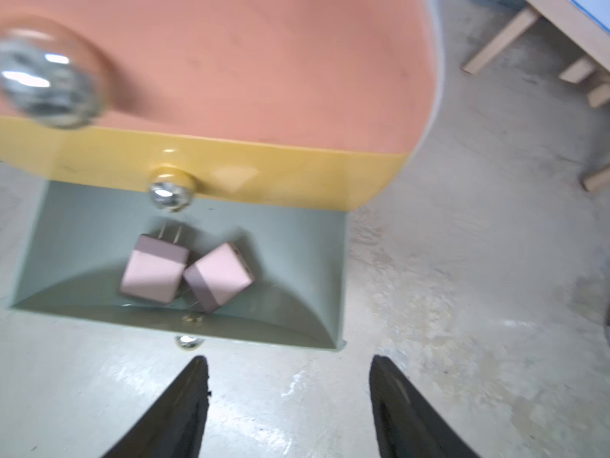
Prompt: After turning the picture upside down, would the knob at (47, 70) end up nearer the bottom edge than the dusty pink plug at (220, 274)?
Response: Yes

Prompt: Which side edge of the image is the knob close to, left or right?
Response: Left

Prompt: Suppose the image is mirrored top-to-bottom; is the dusty pink plug then positioned higher in it than the knob?
Response: Yes

Prompt: In a list sorted by decreasing x-coordinate, would an object exactly at the image centre come after or before the knob?
Response: Before

